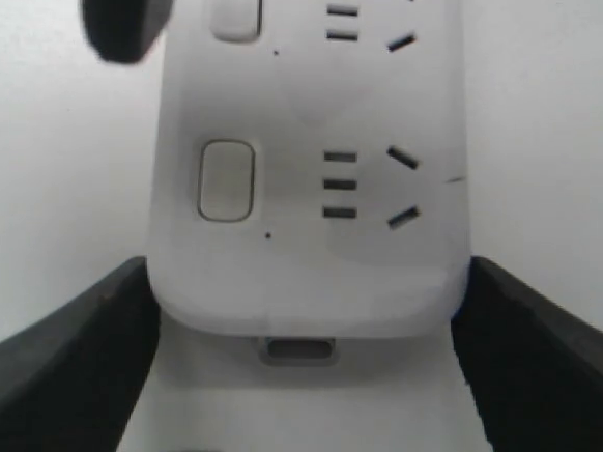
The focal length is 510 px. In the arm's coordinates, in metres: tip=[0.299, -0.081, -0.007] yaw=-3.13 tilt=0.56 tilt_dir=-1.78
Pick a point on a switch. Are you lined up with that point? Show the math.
Switch: pixel (228, 161)
Going straight down, the gripper lands at: (312, 316)
Offset right in the picture ~ -0.021 m
Offset up in the picture ~ 0.033 m
Picture right, in the arm's axes = (cos(yaw), sin(yaw)) = (cos(-3.13), sin(-3.13)) = (-1.000, -0.012)
Picture up, in the arm's axes = (-sin(yaw), cos(yaw)) = (0.012, -1.000)
Move = offset right * picture right + offset up * picture up = -0.021 * (-1.000, -0.012) + 0.033 * (0.012, -1.000) = (0.021, -0.033) m
Target = tip + move = (0.299, -0.081) + (0.021, -0.033) = (0.320, -0.114) m
Length of the move = sqrt(0.021**2 + (-0.033)**2) = 0.039 m
Lined up (within 0.02 m)? 0.039 >= 0.02, so no
